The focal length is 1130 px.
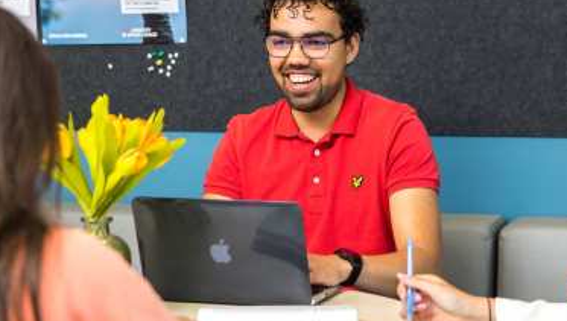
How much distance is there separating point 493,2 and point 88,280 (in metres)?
2.10

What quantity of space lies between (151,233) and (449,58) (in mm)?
1210

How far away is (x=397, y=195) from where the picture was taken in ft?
8.06

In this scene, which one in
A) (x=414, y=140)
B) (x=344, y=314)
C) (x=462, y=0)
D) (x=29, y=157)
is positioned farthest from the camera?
(x=462, y=0)

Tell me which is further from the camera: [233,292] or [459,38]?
[459,38]

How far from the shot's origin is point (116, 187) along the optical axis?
80.6 inches

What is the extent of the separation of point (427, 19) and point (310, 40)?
53cm

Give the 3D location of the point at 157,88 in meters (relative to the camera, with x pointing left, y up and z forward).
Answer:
(0.37, 0.21, 3.29)

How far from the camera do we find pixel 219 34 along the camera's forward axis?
127 inches

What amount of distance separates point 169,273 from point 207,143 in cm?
121

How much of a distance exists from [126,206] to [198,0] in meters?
0.62

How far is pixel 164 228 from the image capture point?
2023mm

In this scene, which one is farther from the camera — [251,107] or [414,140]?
[251,107]

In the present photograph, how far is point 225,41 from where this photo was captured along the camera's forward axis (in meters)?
3.22

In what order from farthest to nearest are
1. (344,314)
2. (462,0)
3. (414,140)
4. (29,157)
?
(462,0), (414,140), (344,314), (29,157)

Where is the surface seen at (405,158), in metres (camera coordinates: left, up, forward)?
(-0.27, 0.00, 2.48)

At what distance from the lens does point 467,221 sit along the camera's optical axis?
278 centimetres

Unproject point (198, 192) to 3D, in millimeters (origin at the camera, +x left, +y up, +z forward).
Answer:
(244, -92, 3256)

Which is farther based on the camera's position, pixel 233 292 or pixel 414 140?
pixel 414 140

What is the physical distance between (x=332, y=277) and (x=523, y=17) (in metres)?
1.10

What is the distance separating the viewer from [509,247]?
271 centimetres

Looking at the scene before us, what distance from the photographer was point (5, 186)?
100 centimetres

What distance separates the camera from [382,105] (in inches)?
101
